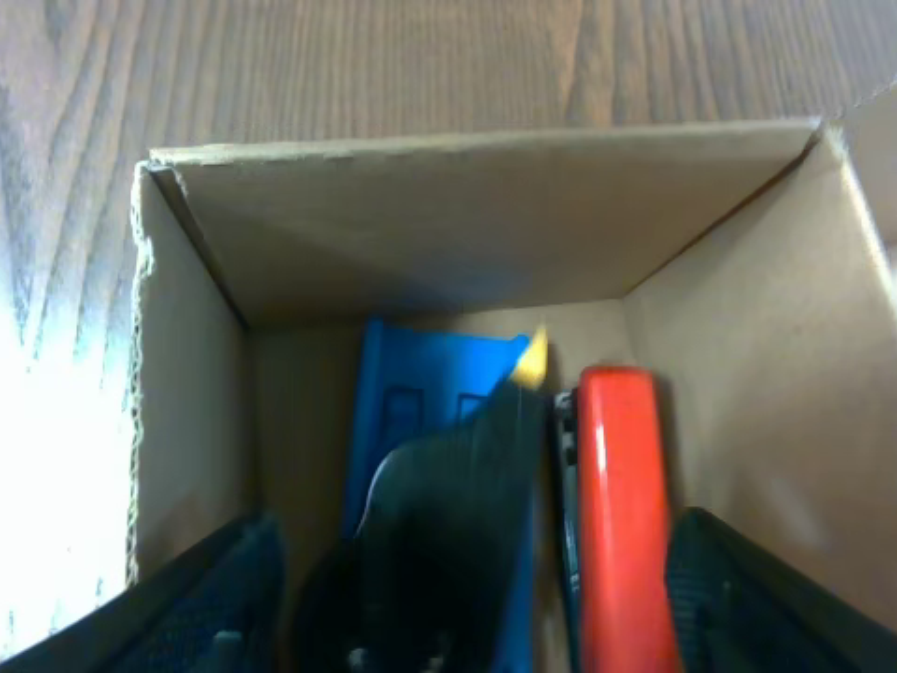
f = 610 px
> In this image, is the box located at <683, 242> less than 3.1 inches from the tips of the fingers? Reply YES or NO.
NO
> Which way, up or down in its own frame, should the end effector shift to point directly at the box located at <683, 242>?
up
